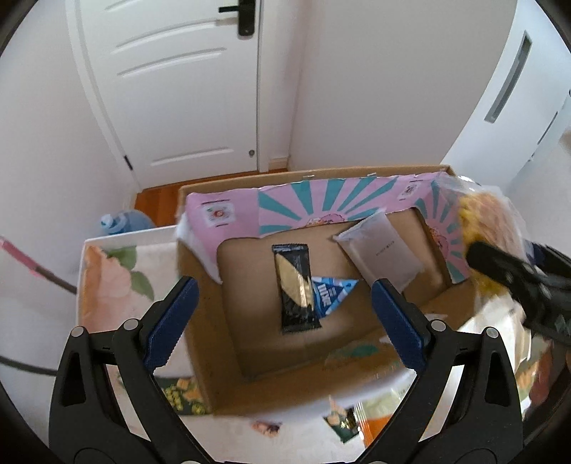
**Question:** Compare the black snack bar at pixel (296, 287) with pixel (407, 127): which one is closer to the camera? Return JSON.
**Answer:** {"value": "black snack bar at pixel (296, 287)"}

**Question:** which one is more distant the pale grey pouch at pixel (380, 250) or pixel (283, 120)
Return JSON.
**Answer:** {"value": "pixel (283, 120)"}

**Question:** So which is further, pixel (376, 339) or pixel (417, 175)? Return JSON.
**Answer:** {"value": "pixel (417, 175)"}

**Question:** the camera and the blue triangular packet at pixel (330, 294) more than 9 cm apart? Return JSON.
**Answer:** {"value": true}

**Question:** What's the distance to pixel (195, 147) from the camera position? Measure in centimetres. Return JSON.
**Answer:** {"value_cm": 106.9}

